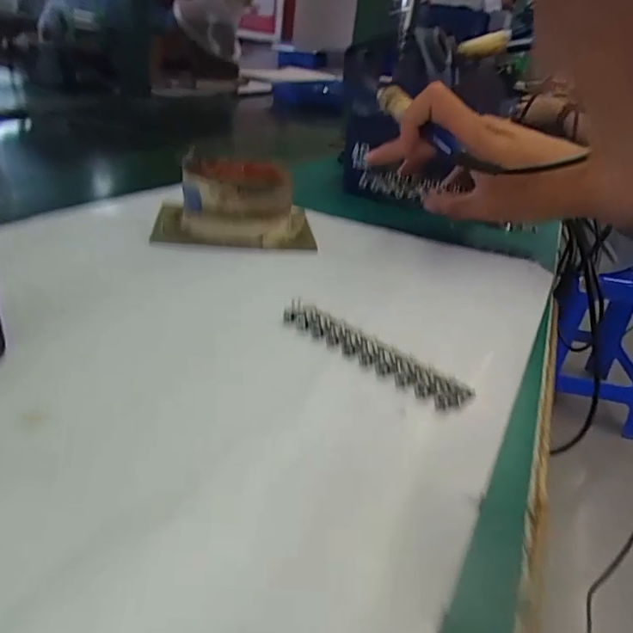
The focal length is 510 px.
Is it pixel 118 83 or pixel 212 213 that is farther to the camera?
pixel 118 83

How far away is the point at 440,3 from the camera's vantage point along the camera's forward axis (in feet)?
6.178

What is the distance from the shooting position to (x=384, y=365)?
24.5cm

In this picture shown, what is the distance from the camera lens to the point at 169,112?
3.290 ft

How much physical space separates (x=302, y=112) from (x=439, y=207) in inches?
28.44

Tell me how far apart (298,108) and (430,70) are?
2.006 ft

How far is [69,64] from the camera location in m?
0.899

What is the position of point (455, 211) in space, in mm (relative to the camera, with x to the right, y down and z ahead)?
(105, -80, 387)

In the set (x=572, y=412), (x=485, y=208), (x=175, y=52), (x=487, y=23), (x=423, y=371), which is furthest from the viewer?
(x=487, y=23)

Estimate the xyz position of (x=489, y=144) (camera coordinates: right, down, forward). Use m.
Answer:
(0.116, -0.115, 0.342)

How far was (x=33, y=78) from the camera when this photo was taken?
3.379 ft

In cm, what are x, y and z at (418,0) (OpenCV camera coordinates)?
(36.3, -112.5, 181.5)

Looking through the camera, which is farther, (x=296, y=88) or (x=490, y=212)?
(x=296, y=88)

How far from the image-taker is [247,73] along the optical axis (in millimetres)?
1452

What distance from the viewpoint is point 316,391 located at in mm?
258

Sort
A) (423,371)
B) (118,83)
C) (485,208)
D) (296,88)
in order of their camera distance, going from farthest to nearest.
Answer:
1. (296,88)
2. (118,83)
3. (485,208)
4. (423,371)

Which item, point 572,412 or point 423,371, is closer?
point 423,371

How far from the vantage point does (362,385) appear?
0.246m

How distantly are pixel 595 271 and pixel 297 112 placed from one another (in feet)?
2.564

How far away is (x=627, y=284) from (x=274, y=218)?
0.885 ft

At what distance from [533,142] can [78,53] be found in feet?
2.889

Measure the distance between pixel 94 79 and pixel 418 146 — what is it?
0.798 meters

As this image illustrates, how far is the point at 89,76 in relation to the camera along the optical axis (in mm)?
935
